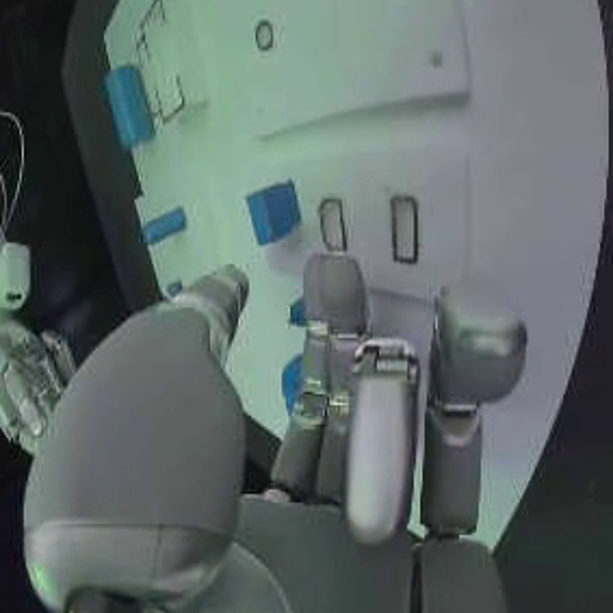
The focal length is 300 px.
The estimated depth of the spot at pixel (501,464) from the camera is 0.134 metres.
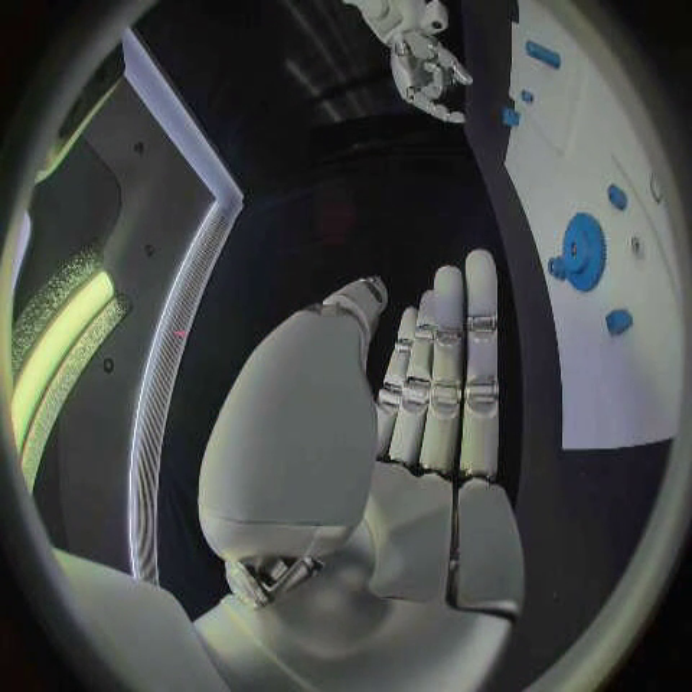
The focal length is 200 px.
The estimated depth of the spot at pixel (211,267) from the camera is 1.264 metres.
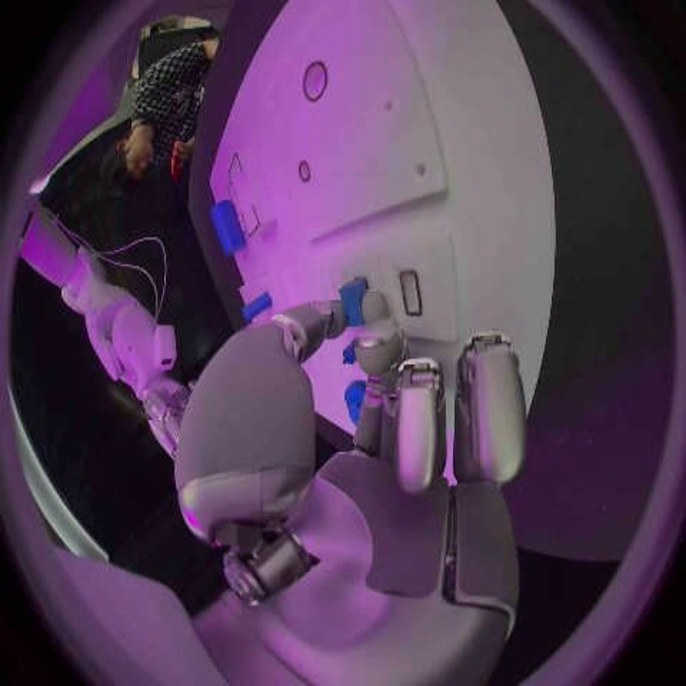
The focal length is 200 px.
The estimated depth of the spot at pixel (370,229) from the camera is 0.114 metres.
